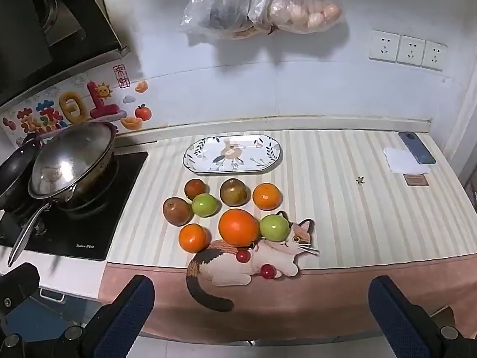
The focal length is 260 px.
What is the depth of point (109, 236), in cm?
58.9
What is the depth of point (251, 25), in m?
0.506
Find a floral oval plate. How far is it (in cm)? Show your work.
Position in the image: (241, 153)
Edge pixels: (183, 157), (280, 152)
Span in the image = √((280 - 183)² + (157 - 152)²) = 97 px
Physical span ≈ 28.4 cm
Distance = focal length × physical span / span in the image = 260 × 28.4 / 97 = 76.1 cm
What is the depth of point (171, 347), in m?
1.093
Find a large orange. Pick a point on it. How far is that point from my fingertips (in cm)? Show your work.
Where the fingertips would meet: at (262, 275), depth ≈ 12.9 cm
Large orange: at (238, 227), depth ≈ 51.9 cm
Forward = object depth - fingertip depth = 51.9 - 12.9 = 39.0 cm
Right of the fingertips ≈ -4.6 cm
Down from the fingertips ≈ 1.2 cm
Distance = √(forward² + right² + down²) = √(39.0² + (-4.6)² + 1.2²) = 39.3 cm
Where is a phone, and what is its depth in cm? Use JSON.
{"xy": [414, 144], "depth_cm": 73.0}
